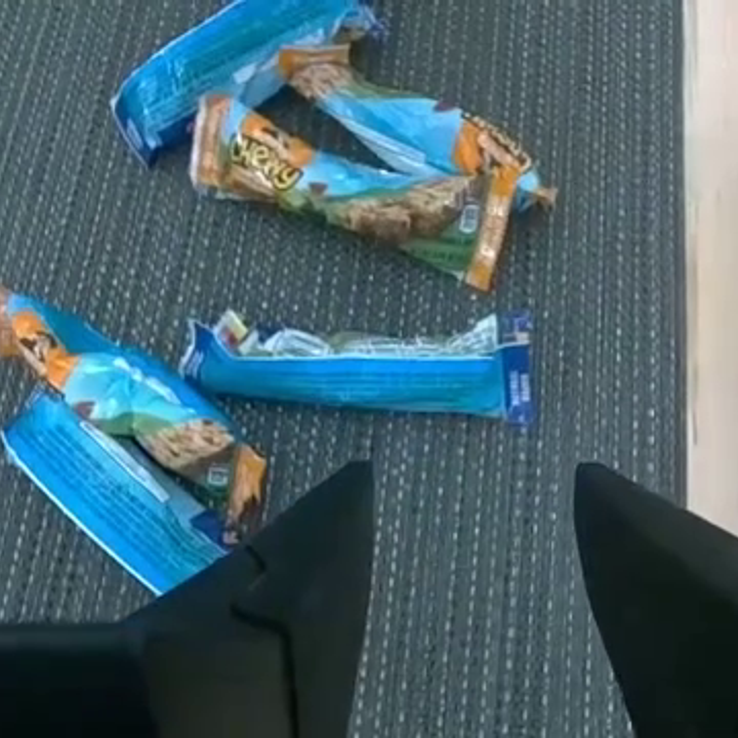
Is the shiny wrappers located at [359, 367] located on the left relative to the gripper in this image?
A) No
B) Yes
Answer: B
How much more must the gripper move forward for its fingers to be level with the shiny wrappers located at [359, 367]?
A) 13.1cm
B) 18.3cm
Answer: A
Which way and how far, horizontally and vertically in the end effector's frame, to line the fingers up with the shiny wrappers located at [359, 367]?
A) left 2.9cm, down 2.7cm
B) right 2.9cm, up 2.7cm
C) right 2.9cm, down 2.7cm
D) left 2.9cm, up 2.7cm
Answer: A
